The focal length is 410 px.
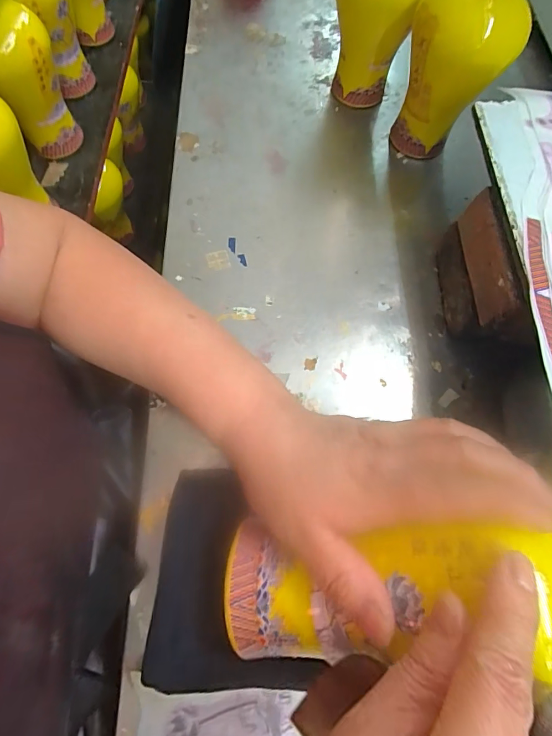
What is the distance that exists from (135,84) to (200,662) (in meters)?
0.823

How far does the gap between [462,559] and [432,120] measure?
1.405 feet

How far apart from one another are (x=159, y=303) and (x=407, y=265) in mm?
270

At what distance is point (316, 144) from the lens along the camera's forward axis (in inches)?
18.32

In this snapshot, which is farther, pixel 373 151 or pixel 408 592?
pixel 373 151

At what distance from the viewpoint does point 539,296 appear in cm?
27.6

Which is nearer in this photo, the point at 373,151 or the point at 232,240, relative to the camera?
the point at 232,240

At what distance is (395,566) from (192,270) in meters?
0.316

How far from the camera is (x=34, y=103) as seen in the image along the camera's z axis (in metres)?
0.445

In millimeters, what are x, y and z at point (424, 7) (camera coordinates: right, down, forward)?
(137, -331, 323)

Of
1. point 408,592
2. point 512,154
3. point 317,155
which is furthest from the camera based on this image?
point 317,155

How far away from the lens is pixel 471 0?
0.298 meters

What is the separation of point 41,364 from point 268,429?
0.506 feet

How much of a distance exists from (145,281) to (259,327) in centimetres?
12.8

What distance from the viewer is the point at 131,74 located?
0.653 metres

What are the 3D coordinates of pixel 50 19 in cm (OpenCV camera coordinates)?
(-28.3, -43.8, 45.6)

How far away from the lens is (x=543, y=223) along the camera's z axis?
0.955 ft

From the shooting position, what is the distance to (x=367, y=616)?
7.43 inches

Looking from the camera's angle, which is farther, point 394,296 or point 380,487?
point 394,296

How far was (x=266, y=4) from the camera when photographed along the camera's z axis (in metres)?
0.531

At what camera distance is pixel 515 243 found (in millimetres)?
293

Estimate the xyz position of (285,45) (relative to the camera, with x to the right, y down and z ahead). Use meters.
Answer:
(0.014, -0.454, 0.508)

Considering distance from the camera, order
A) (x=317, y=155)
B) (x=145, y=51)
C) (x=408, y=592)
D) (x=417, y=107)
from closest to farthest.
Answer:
(x=408, y=592)
(x=417, y=107)
(x=317, y=155)
(x=145, y=51)
